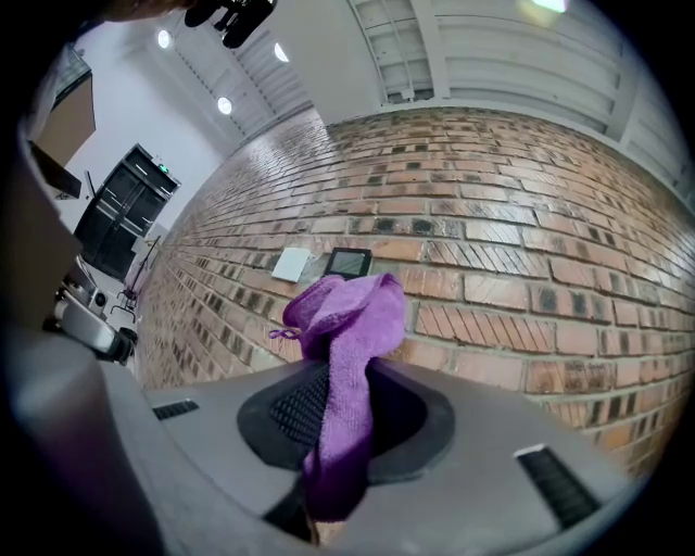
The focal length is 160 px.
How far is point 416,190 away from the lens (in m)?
0.365

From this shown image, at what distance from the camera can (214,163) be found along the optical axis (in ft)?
12.308

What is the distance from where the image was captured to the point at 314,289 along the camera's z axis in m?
0.125

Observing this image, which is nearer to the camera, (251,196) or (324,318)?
(324,318)

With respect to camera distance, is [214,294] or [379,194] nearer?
[379,194]

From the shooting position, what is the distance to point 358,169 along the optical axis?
1.634ft

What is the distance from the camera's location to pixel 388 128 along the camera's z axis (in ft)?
1.944

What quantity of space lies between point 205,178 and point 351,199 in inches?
245.11

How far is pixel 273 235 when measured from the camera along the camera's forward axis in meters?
0.509

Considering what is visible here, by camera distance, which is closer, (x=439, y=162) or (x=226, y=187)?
(x=439, y=162)

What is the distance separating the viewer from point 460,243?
0.878 feet

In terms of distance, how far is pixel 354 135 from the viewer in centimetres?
67.4

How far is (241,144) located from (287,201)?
6.082 meters

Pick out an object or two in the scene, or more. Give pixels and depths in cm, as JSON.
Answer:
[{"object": "cloth", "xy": [354, 358], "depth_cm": 8.7}, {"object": "dark control panel", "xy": [350, 263], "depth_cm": 32.6}]

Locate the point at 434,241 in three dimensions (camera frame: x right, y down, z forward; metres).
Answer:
(0.168, -0.065, 0.290)

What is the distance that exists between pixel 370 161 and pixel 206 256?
0.898 metres

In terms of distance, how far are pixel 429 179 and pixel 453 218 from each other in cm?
15.0

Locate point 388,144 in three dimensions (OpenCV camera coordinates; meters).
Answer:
(0.155, -0.496, 0.517)
